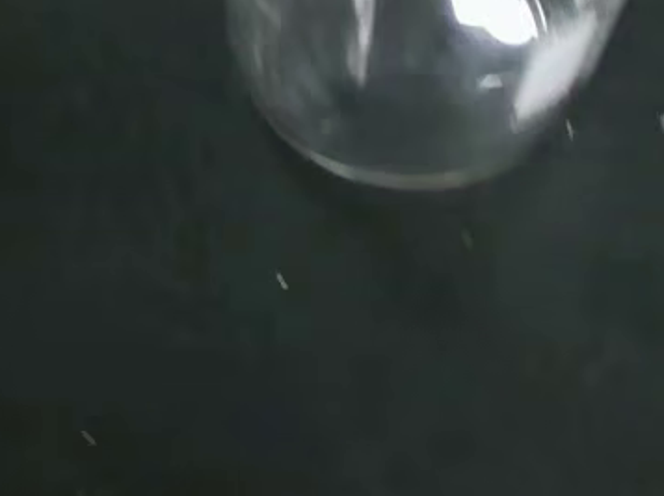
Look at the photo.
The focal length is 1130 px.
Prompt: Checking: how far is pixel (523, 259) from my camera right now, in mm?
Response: Approx. 188 mm.

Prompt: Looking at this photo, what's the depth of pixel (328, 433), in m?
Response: Approx. 0.174 m.

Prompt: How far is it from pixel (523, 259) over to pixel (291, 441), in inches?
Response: Approx. 1.9 in.

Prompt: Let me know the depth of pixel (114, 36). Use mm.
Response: Approx. 203 mm.

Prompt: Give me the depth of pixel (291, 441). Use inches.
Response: Approx. 6.8 in.

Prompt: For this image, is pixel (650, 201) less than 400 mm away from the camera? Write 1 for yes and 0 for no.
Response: 1

